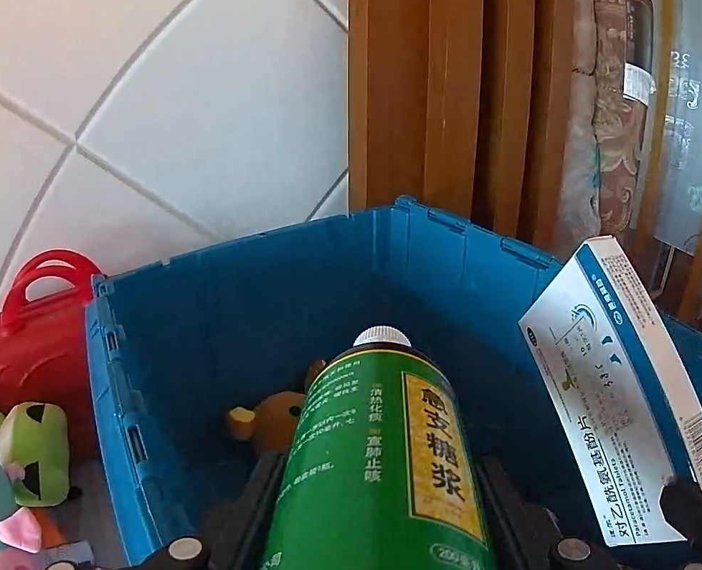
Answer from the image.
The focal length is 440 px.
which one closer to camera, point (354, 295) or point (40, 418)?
Point (40, 418)
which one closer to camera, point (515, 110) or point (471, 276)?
Point (471, 276)
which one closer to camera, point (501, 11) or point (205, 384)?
Point (205, 384)
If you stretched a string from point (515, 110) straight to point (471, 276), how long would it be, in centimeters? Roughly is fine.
~43 cm
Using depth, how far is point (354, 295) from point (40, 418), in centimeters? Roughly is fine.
~42 cm
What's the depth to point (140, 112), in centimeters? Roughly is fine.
~55 cm
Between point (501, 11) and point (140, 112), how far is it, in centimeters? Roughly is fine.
~60 cm
